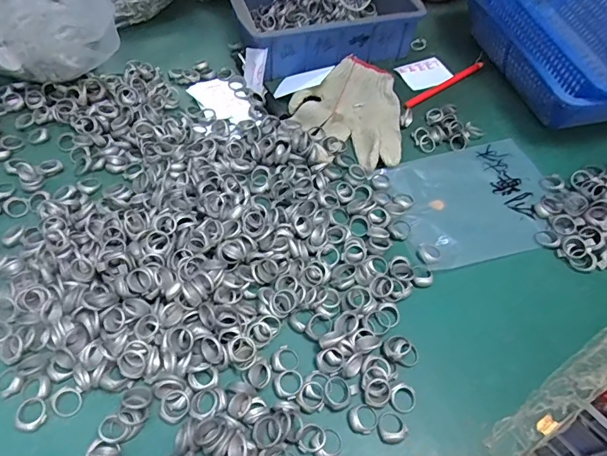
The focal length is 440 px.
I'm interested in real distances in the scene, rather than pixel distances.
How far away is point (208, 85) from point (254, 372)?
1.295ft

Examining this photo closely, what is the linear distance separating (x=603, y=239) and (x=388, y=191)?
22.2 centimetres

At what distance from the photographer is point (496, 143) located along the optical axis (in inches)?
21.82

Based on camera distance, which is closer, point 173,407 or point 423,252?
point 173,407

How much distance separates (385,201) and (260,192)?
0.443 feet

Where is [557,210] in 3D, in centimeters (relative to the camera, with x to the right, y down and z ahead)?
(27.5, -1.9, 48.1)

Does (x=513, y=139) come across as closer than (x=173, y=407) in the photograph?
No

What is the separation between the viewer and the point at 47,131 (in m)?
0.521

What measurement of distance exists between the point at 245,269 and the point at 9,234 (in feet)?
0.767

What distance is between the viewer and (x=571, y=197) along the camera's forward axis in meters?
0.488

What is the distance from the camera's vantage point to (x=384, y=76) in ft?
1.999

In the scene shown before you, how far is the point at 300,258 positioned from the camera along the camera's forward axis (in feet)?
1.374

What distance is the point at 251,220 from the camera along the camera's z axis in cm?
44.2

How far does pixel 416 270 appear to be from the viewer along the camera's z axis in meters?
0.436

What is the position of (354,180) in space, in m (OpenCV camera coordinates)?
(0.057, -0.053, 0.495)

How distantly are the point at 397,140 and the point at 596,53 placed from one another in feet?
1.263

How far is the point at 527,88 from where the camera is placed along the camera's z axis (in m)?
0.595

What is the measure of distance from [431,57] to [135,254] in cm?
51.3

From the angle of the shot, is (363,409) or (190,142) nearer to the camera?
(363,409)

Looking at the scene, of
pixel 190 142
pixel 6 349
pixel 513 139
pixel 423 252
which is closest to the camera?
pixel 6 349

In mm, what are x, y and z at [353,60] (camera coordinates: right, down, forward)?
(69, -233, 618)

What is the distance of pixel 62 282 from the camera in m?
0.387

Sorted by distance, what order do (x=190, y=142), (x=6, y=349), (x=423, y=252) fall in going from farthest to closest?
(x=190, y=142) → (x=423, y=252) → (x=6, y=349)
